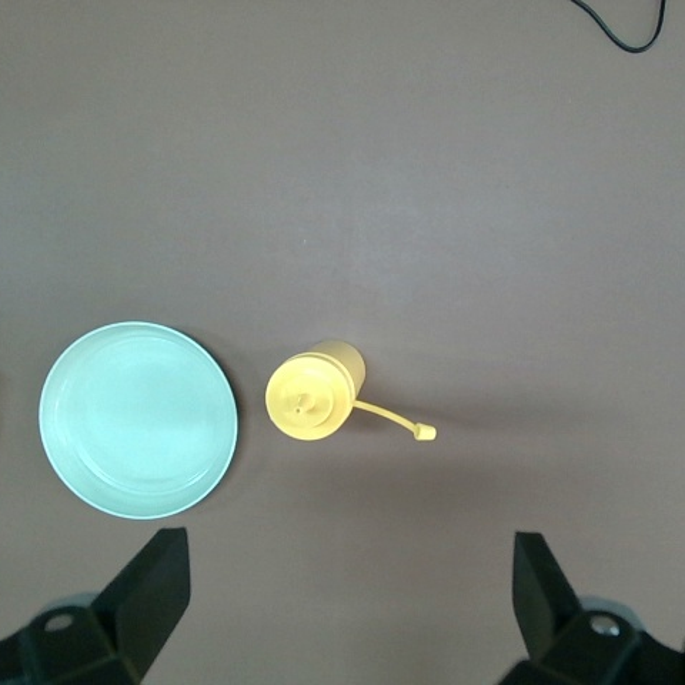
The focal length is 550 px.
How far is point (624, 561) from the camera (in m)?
0.572
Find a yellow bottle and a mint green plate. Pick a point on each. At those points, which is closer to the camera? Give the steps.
Yellow bottle: at (311, 391), depth ~ 39.2 cm
Mint green plate: at (137, 400), depth ~ 55.9 cm
Compare the depths: 39.2 < 55.9
Closer: yellow bottle
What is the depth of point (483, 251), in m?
0.549
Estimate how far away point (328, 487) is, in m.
0.571
